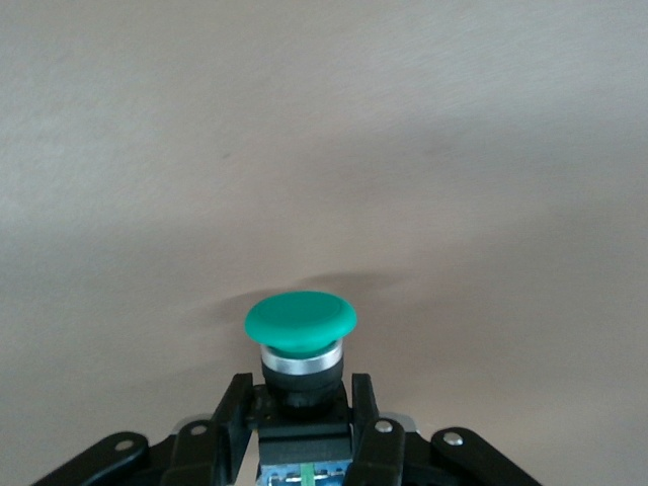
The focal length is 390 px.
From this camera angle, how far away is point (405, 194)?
170 mm

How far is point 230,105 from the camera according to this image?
153mm

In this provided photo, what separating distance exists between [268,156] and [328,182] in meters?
0.027

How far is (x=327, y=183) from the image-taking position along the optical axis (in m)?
0.165

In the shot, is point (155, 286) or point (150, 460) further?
point (155, 286)

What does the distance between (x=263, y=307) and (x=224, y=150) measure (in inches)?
2.55

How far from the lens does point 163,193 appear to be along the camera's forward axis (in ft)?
0.517

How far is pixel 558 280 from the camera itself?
189 mm

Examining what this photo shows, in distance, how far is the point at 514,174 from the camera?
174mm

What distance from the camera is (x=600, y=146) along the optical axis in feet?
0.577

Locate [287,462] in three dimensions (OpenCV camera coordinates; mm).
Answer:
(-14, 74, 135)

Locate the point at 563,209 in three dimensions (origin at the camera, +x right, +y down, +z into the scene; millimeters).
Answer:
(110, -18, 181)

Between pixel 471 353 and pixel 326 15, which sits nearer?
pixel 326 15

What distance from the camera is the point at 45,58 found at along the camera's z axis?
0.463ft

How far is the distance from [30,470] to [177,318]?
9.9cm

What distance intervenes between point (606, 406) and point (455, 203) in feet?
0.480

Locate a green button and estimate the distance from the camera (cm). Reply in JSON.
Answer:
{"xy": [300, 334], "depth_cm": 12.4}

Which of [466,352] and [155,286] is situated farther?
[466,352]
